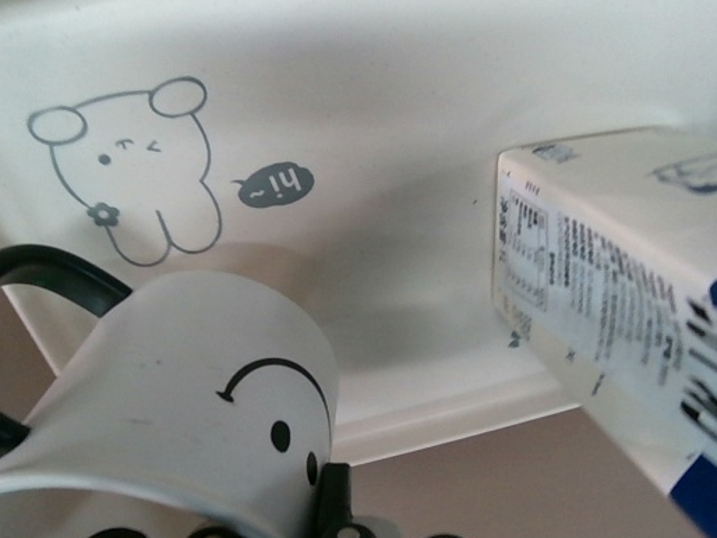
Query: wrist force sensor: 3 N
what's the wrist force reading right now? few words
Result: 3 N
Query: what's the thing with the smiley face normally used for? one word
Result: Drinking
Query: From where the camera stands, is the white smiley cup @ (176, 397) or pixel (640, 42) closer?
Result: The white smiley cup @ (176, 397).
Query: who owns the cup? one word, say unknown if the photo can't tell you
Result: Unknown
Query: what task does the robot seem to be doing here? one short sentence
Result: It seems to be handling the smiley cup at the tray.
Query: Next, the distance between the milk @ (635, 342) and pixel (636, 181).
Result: 46 millimeters.
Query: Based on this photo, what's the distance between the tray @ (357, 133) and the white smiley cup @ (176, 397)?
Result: 116 millimeters.
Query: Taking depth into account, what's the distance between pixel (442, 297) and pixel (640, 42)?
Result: 121 millimeters.
